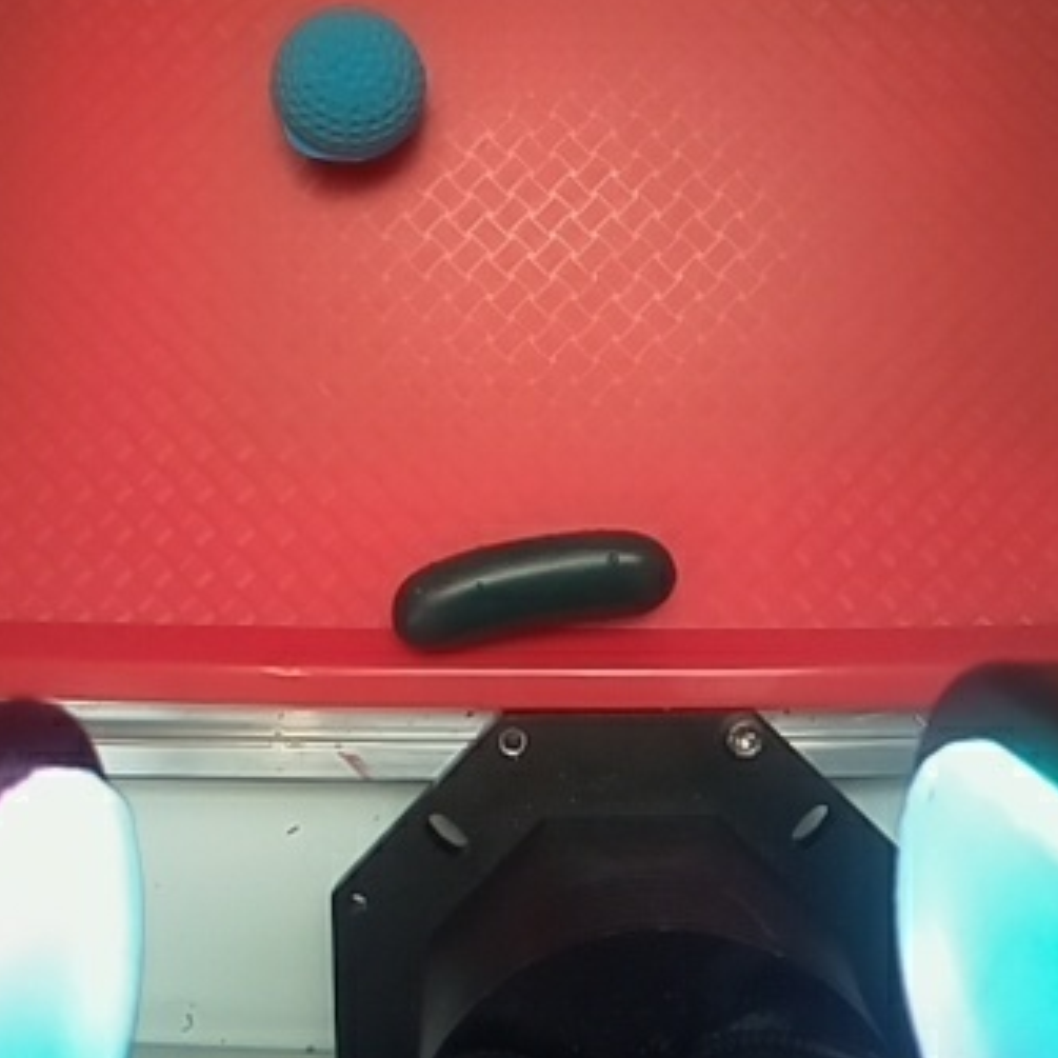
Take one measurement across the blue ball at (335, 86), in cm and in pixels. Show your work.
Actual size ~ 4.2 cm
Edge pixels: (273, 86), (424, 86)
Apparent size = 424 - 273 = 151 px
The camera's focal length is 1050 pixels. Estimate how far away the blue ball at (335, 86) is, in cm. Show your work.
Distance from the camera = focal length * actual size / apparent size = 1050 * 4.2 / 151 = 29.2 cm
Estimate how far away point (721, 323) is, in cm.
30.4
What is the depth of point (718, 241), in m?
0.306
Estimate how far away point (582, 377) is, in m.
0.303
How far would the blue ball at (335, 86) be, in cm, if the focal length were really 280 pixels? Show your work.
Distance from the camera = focal length * actual size / apparent size = 280 * 4.2 / 151 = 7.8 cm
